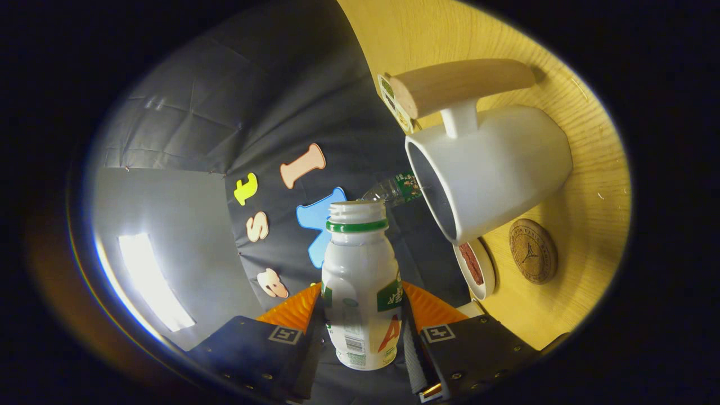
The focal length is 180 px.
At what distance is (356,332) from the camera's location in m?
0.095

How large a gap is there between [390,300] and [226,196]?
4.791ft

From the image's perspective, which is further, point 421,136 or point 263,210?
point 263,210

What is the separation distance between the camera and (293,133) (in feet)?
2.820

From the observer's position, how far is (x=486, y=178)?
0.064 metres

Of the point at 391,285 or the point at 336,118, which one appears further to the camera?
the point at 336,118

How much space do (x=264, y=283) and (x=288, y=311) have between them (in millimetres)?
1111

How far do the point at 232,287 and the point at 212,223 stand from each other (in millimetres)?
603

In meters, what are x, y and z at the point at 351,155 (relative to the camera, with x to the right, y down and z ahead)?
(-0.057, -0.275, 0.785)

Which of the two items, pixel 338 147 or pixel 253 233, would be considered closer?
pixel 338 147

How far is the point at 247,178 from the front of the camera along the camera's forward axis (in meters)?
1.000

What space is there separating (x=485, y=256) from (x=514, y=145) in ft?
0.771

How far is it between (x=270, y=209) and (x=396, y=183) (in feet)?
2.741

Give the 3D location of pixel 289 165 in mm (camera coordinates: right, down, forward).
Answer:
(-397, -270, 893)

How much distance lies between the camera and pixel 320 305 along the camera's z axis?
4.19 inches

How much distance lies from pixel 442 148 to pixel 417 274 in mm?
688

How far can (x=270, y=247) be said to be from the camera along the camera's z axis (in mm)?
912

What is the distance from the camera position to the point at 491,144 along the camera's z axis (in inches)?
2.48

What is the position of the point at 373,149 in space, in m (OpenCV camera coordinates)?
(0.039, -0.294, 0.755)

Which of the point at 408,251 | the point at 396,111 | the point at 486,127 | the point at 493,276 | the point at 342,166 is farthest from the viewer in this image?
the point at 342,166

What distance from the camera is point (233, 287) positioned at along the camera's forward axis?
3.428 feet

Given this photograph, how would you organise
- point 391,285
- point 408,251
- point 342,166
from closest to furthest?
1. point 391,285
2. point 408,251
3. point 342,166

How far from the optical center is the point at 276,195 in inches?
35.93
